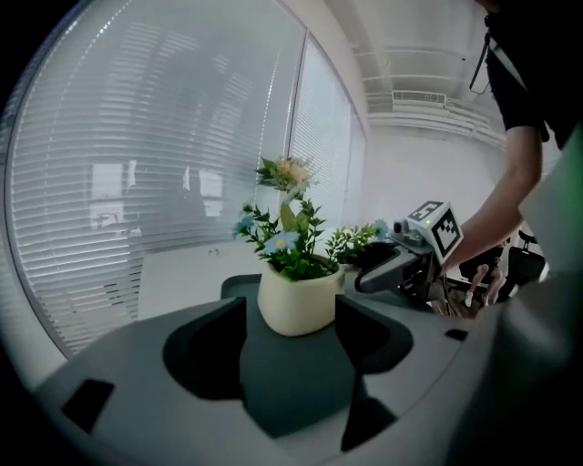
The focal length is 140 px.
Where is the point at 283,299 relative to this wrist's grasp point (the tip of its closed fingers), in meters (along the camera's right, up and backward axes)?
(-0.018, -0.023, -0.036)

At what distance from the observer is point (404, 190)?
203.0cm

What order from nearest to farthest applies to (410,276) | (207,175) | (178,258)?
(410,276)
(178,258)
(207,175)

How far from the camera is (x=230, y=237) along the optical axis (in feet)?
1.786

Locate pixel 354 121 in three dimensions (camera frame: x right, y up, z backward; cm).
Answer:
(83.0, 148.8, -142.9)

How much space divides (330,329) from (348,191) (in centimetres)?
174.6

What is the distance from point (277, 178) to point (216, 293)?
38.0 cm

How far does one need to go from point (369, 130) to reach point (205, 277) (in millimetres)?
3251

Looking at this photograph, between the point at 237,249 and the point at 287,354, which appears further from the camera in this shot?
the point at 237,249

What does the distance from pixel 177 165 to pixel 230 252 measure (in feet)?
1.062

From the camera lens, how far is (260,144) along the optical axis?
1.763 feet

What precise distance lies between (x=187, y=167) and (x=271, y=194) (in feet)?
1.279

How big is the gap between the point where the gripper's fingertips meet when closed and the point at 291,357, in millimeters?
87

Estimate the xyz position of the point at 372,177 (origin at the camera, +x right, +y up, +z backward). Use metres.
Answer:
(1.518, 1.052, -2.292)

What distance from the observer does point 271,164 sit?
454 millimetres

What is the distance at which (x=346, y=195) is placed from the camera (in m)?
1.603

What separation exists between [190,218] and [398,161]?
3.114 m

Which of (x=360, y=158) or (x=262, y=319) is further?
(x=360, y=158)

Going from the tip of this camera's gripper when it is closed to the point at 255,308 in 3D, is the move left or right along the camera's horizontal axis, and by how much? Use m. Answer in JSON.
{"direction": "left", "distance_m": 0.065}

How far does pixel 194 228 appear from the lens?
41.8 centimetres

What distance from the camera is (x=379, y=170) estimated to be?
220.8cm

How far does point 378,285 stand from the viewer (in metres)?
0.143

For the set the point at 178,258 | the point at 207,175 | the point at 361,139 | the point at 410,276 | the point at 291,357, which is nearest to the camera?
the point at 291,357

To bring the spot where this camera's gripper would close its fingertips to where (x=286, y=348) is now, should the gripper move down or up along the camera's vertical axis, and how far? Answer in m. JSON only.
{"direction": "down", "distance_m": 0.082}

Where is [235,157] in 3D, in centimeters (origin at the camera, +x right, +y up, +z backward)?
(-22.1, 29.6, -47.0)

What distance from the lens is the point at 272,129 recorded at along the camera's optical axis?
56.1 cm

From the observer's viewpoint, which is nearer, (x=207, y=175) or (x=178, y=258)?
(x=178, y=258)
